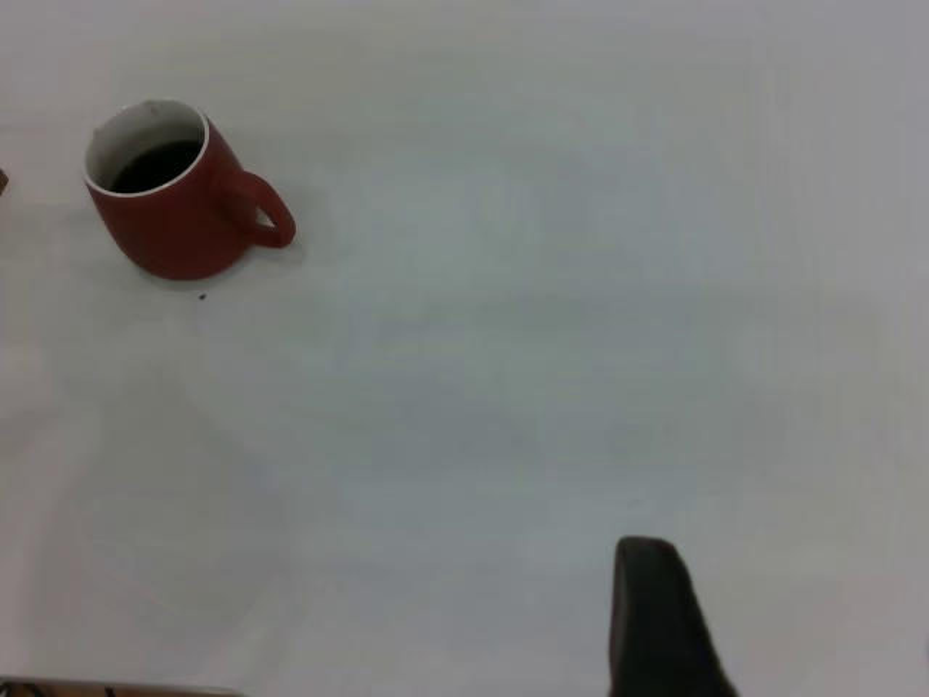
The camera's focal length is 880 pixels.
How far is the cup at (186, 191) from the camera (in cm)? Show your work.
Actual span ≈ 9.7 cm
Endpoints: (123, 251), (230, 151)
Apparent span = √((230 - 123)² + (251 - 151)²) = 146 px
Distance from the camera = focal length · actual span / apparent span = 880 · 9.7 / 146 = 58.5 cm
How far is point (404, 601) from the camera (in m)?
0.473
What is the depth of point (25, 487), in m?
0.523
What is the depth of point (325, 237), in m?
0.600
